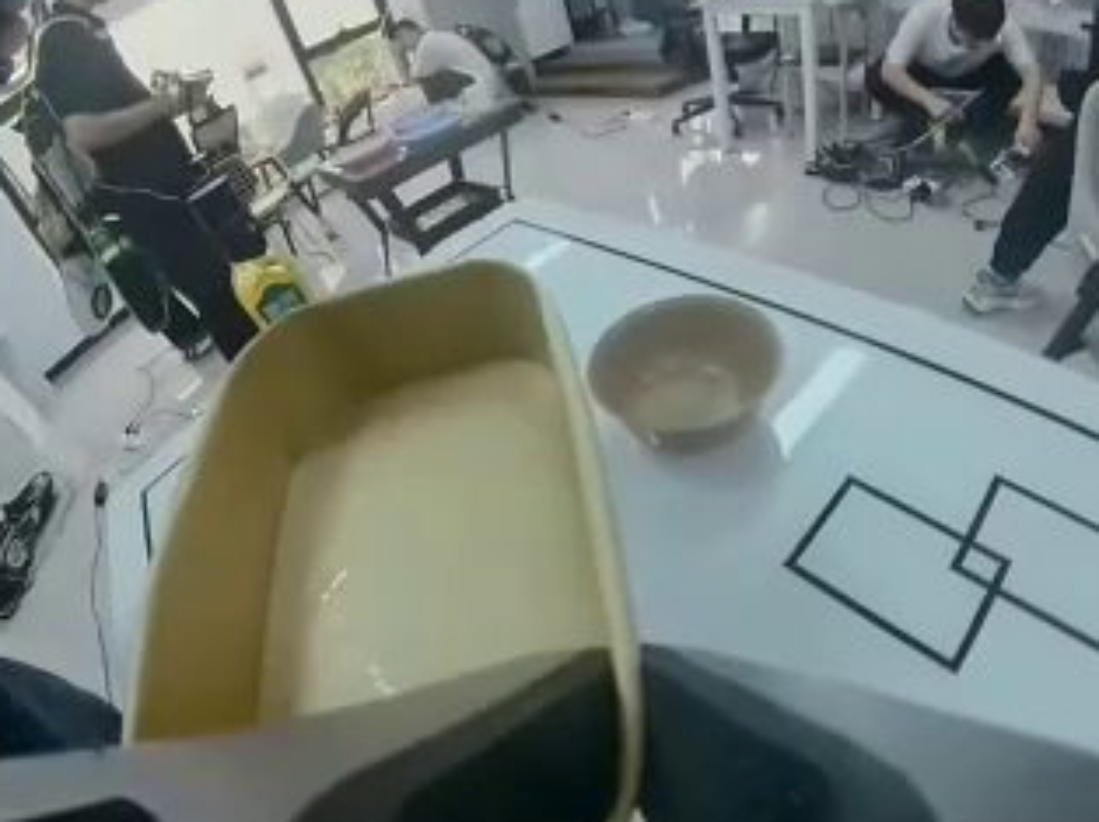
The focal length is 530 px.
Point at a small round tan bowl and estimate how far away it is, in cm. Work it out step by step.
Pixel: (684, 372)
Opposite edges: (627, 427), (748, 306)
Span in pixels = sqrt((748 - 627)^2 + (427 - 306)^2) = 171 px
Physical span ≈ 11.0 cm
Depth = focal length * physical span / span in pixels = 530 * 11.0 / 171 = 34.1 cm
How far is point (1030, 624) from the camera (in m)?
0.203
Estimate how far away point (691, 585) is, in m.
0.264
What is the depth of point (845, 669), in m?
0.217
